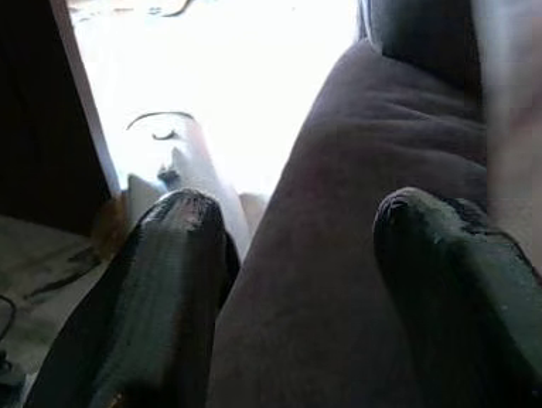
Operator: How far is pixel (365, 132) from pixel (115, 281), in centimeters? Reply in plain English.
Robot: Pixel (365, 132) and pixel (115, 281) sit about 47.3 centimeters from each other.
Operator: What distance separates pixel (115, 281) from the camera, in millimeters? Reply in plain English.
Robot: From the lens, pixel (115, 281) is about 70 millimeters away.
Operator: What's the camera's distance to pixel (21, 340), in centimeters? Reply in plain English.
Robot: From the lens, pixel (21, 340) is about 98.1 centimeters away.
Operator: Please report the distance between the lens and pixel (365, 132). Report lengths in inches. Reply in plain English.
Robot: Seen from the camera, pixel (365, 132) lies at a depth of 20.7 inches.
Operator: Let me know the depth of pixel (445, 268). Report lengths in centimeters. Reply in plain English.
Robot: The estimated depth of pixel (445, 268) from the camera is 7.5 centimeters.
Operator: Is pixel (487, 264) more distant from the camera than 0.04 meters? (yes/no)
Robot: Yes
